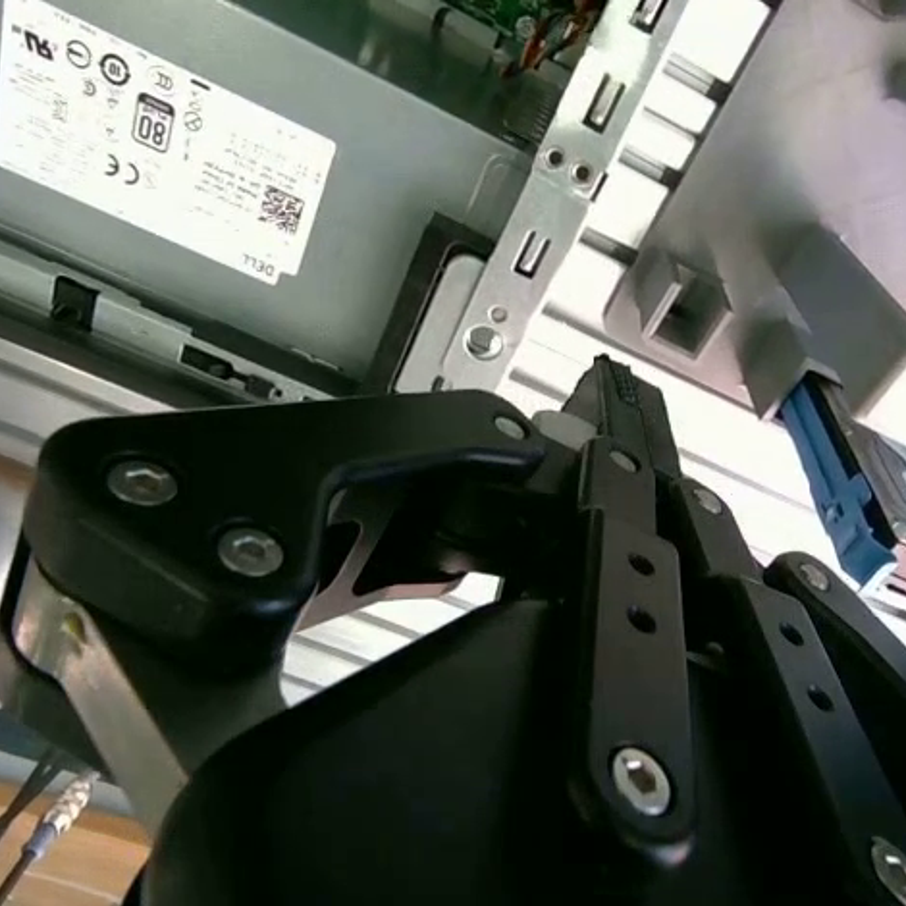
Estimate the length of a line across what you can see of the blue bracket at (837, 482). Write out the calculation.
Actual size: about 2.0 cm
Edges: (812, 494), (860, 473)
Size in pixels = sqrt((860 - 812)^2 + (494 - 473)^2) = 52 px
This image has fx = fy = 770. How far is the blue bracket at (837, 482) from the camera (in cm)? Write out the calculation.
Distance from the camera = focal length * actual size / size in pixels = 770 * 2.0 / 52 = 29.6 cm
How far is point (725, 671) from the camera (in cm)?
9.7
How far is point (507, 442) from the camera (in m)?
0.12
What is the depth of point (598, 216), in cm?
34.5
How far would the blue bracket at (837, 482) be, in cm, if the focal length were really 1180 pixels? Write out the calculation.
Distance from the camera = focal length * actual size / size in pixels = 1180 * 2.0 / 52 = 45.4 cm
